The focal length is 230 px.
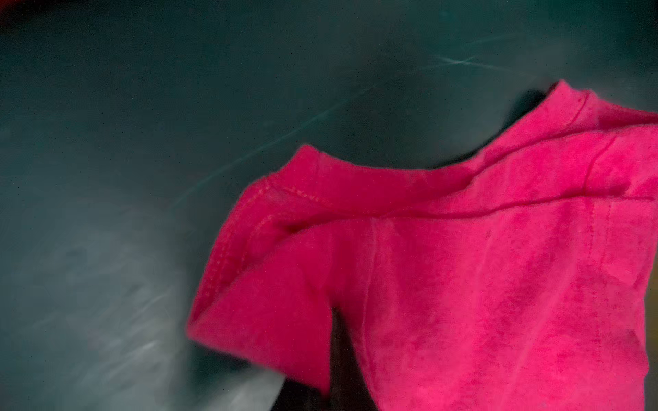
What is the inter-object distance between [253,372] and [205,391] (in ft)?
0.06

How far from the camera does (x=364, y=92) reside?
0.340ft

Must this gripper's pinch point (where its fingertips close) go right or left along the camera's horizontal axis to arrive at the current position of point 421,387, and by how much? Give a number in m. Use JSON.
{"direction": "right", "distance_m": 0.045}

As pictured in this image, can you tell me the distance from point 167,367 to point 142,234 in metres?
0.05

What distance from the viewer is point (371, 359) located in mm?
102

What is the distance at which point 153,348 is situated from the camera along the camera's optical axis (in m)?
0.08

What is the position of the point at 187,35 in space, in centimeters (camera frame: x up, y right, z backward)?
(5.4, -4.9, -8.1)

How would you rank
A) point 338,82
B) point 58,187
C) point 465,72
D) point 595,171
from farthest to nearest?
point 595,171 → point 465,72 → point 338,82 → point 58,187

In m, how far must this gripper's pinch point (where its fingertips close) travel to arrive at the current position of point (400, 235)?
0.05

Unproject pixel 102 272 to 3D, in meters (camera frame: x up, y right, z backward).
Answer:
(-0.022, -0.073, -0.076)

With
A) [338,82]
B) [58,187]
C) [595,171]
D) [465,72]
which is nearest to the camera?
[58,187]

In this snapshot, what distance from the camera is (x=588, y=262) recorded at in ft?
0.46

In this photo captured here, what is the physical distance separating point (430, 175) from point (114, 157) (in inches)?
5.10

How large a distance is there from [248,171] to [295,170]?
0.74 inches

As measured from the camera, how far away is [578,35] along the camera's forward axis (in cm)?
14.6

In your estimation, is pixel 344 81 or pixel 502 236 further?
pixel 502 236

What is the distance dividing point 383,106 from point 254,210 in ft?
0.24

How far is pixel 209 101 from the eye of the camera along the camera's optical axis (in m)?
0.08

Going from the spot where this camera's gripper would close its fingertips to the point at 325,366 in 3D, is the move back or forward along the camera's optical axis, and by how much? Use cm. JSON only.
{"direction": "back", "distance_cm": 1.9}

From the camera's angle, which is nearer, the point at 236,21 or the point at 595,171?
the point at 236,21

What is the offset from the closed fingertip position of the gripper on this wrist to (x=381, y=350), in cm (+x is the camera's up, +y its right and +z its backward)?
(-1.2, 2.5, -0.8)

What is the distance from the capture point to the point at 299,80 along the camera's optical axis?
0.308 ft

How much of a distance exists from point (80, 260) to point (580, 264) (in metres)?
0.24

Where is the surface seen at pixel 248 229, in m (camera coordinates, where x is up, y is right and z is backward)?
(-0.011, -0.031, -0.091)

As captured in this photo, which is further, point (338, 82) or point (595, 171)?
point (595, 171)

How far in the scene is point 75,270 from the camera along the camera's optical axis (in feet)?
0.24

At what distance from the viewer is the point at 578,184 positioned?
0.14 metres
